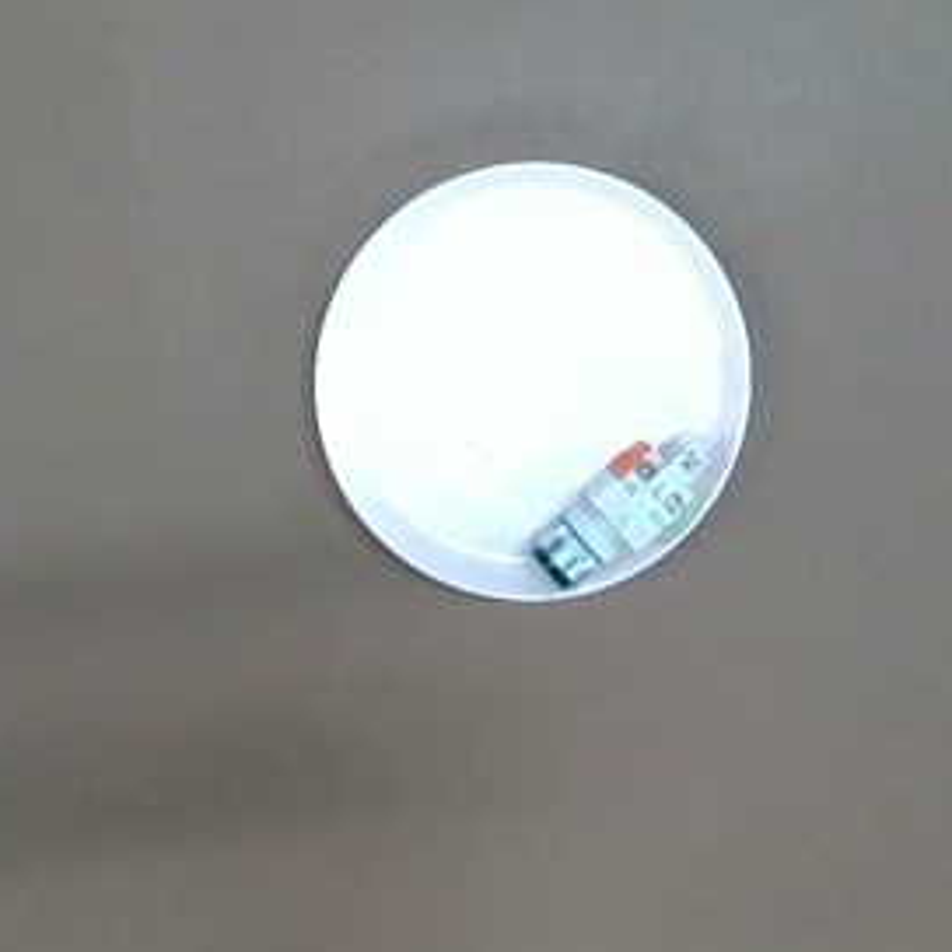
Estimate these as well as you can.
Question: What does the white plate at pixel (537, 323) measure across, in meters?
Answer: I'd estimate 0.185 metres.

Question: What's the depth to the white plate at pixel (537, 323), in meters?
Answer: It's roughly 0.583 metres from the lens.

